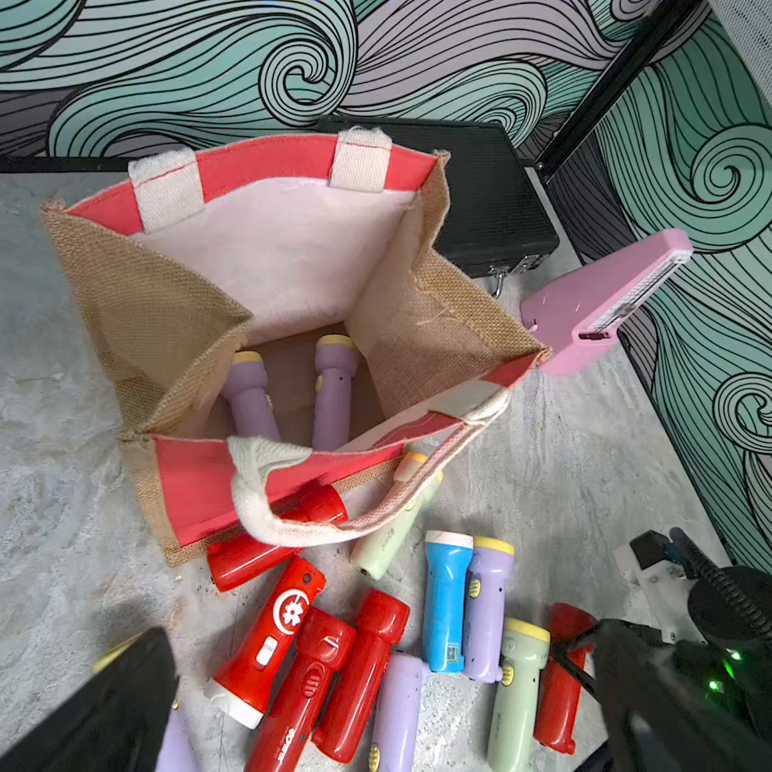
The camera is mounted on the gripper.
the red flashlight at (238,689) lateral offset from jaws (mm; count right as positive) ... -106
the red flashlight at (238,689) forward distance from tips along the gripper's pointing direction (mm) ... 131
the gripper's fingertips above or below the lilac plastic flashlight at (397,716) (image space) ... above
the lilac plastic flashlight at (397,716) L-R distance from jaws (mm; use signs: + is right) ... 13
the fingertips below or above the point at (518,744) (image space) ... above
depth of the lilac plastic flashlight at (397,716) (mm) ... 360
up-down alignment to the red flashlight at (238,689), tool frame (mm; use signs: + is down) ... 239
